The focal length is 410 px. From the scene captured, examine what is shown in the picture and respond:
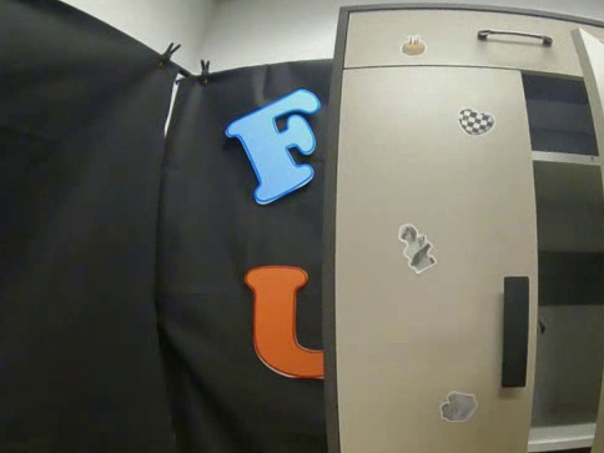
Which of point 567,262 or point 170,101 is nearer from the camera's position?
point 567,262

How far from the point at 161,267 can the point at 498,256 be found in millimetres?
863

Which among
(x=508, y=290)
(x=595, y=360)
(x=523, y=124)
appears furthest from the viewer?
(x=595, y=360)

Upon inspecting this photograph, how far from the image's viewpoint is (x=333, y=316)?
466mm

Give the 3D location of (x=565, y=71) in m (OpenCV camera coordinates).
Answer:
(0.353, -0.281, 0.452)

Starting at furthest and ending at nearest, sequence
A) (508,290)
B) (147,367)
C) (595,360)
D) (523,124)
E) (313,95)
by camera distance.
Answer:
(313,95), (147,367), (595,360), (523,124), (508,290)

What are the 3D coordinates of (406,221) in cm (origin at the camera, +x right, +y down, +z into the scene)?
(12.3, -0.8, 46.5)

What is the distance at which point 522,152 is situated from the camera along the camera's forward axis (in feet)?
1.46

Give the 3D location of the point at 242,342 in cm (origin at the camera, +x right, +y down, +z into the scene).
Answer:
(-15.7, 31.7, 95.0)

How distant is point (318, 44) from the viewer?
144.9 cm

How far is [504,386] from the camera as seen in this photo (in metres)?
0.37

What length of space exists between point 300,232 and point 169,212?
1.242 feet

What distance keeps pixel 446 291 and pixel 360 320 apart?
0.360 feet

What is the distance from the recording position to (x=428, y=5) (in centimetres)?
53.3

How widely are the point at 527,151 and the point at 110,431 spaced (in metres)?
0.99

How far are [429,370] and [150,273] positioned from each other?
2.485 ft

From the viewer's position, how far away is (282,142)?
3.380 ft

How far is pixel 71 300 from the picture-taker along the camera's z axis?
28.63 inches

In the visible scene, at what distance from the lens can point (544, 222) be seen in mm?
674

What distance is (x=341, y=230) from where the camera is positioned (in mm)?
483

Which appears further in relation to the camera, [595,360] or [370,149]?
[595,360]

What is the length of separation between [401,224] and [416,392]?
233 millimetres

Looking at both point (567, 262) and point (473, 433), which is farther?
point (567, 262)
